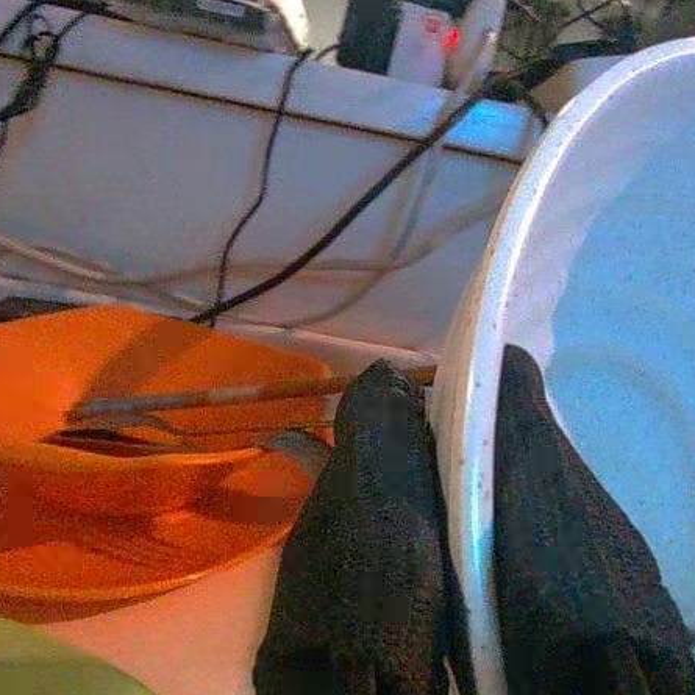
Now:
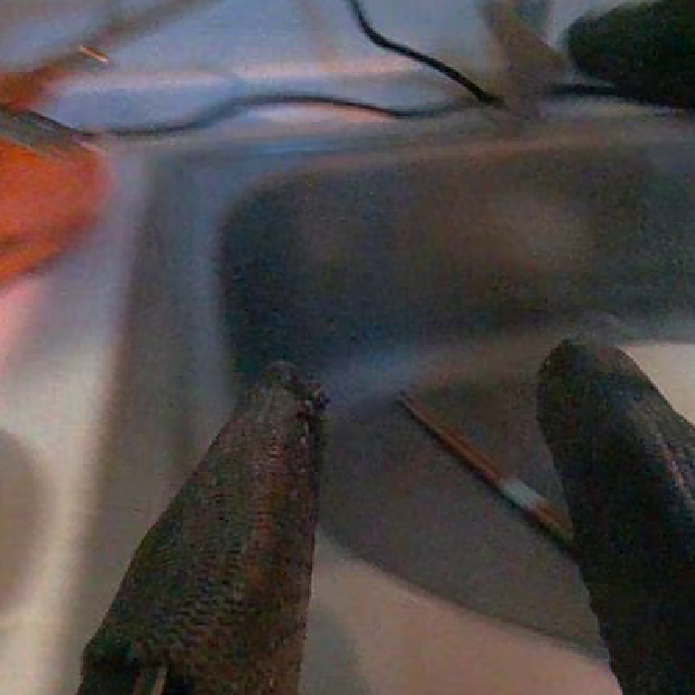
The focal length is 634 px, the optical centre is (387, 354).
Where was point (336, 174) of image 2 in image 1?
hidden
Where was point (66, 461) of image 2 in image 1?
out of view
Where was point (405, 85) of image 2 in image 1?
hidden
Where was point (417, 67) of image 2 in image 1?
hidden
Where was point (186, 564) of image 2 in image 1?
on the gripper
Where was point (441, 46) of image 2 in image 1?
hidden
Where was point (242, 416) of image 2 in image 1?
on the gripper
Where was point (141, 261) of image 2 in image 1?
hidden
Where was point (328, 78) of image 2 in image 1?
hidden
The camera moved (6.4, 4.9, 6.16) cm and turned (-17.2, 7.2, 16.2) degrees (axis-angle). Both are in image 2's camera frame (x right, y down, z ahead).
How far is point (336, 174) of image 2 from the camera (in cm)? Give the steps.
In image 1: hidden, so can't triangulate
Estimated depth ≈ 39.9 cm
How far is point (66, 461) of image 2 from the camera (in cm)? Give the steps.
In image 1: out of view, so can't triangulate
Estimated depth ≈ 16.6 cm
